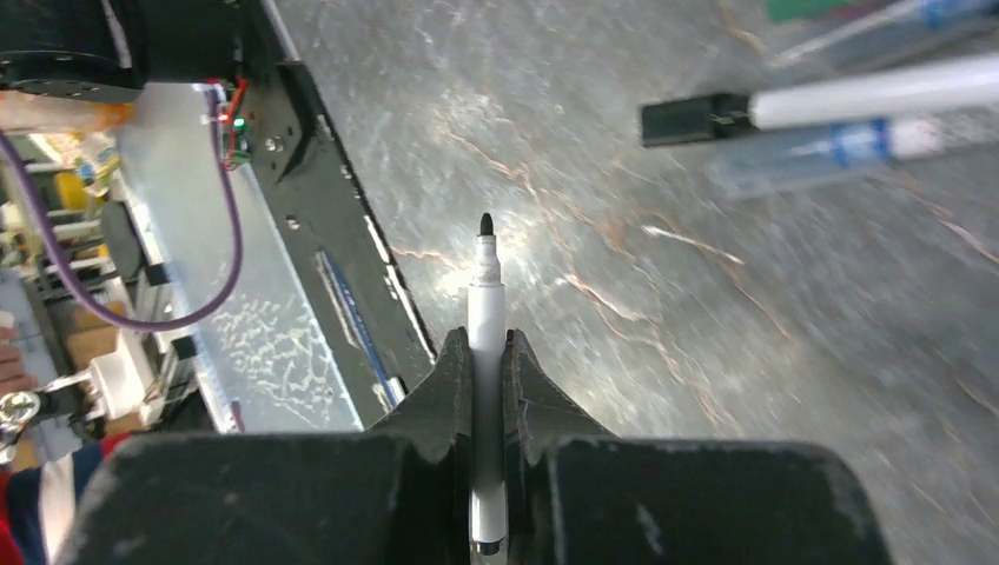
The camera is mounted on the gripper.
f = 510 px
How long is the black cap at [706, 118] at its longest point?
~2.9cm

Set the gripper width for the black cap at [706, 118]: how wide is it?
~1.2cm

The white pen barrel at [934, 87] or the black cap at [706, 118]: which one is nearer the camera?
the white pen barrel

